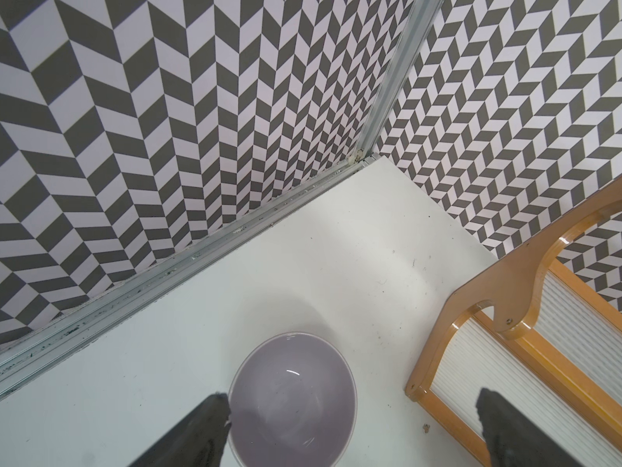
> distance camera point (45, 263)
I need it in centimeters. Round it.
27 centimeters
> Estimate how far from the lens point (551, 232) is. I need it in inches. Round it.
11 inches
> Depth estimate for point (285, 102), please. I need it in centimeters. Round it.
35 centimeters
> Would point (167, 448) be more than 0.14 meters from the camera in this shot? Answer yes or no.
No
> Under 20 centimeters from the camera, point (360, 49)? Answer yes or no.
No
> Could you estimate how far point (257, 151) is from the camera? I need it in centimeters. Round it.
38 centimeters
